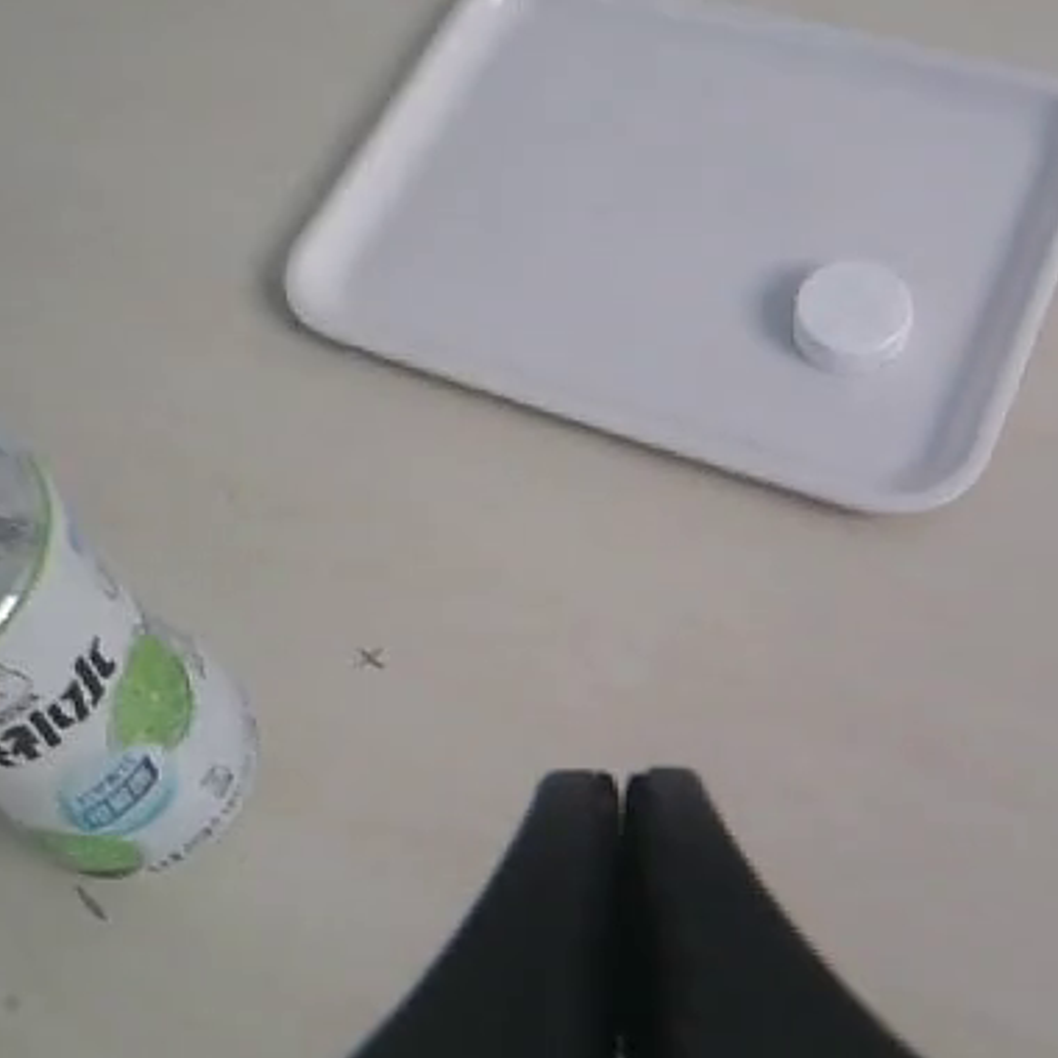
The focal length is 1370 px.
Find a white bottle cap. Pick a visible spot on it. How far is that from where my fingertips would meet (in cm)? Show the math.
Where the fingertips would meet: pixel (627, 877), depth ≈ 12.0 cm
White bottle cap: pixel (850, 329), depth ≈ 46.3 cm
Forward = object depth − fingertip depth = 46.3 − 12.0 = 34.3 cm
Right of the fingertips ≈ 8.0 cm
Down from the fingertips ≈ -8.9 cm
Straight-line distance = √(forward² + right² + down²) = √(34.3² + 8.0² + (-8.9)²) = 36.3 cm
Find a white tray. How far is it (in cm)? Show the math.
Position in the image: (577, 226)
Edges: (387, 113), (1036, 322)
Size in pixels = √((1036 − 387)² + (322 − 113)²) = 682 px
Real size ≈ 25.7 cm
Distance = focal length × real size ÷ size in pixels = 1370 × 25.7 ÷ 682 = 51.6 cm
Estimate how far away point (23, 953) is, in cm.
39.9
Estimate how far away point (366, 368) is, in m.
0.487
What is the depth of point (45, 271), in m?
0.523
